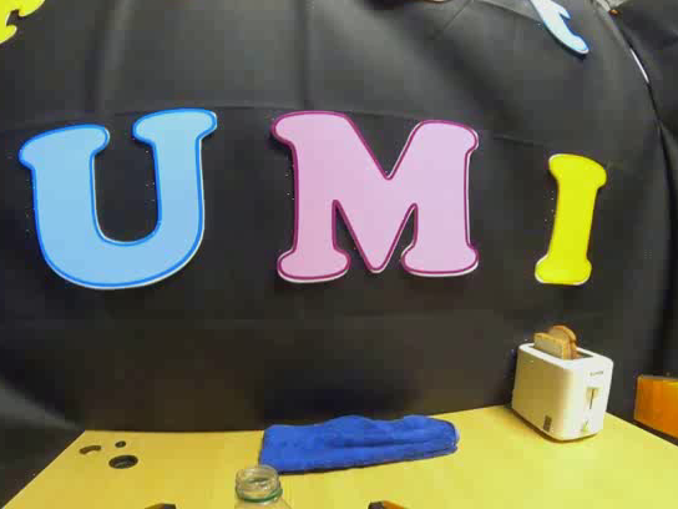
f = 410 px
depth to the folded blue towel at pixel (358,442): 57 cm.
the white toaster at pixel (563,388) depth (from camera): 60 cm.
Distance (the white toaster at pixel (563,388), the spot at pixel (274,210)): 60 cm.
depth of the spot at pixel (45,166): 50 cm.
the spot at pixel (434,313) camera distance: 69 cm.
camera range to the spot at pixel (377,298): 66 cm.
the spot at pixel (342,197) z-depth: 63 cm.
